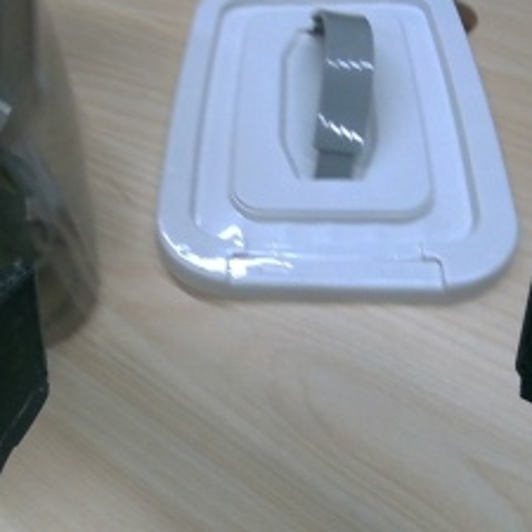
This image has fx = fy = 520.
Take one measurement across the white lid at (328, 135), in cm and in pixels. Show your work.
Physical size ≈ 17.0 cm
Opposite edges: (171, 135), (495, 135)
Apparent size = 495 - 171 = 324 px
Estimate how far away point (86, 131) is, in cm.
30.0
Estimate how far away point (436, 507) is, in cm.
18.2
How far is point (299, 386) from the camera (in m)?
0.209
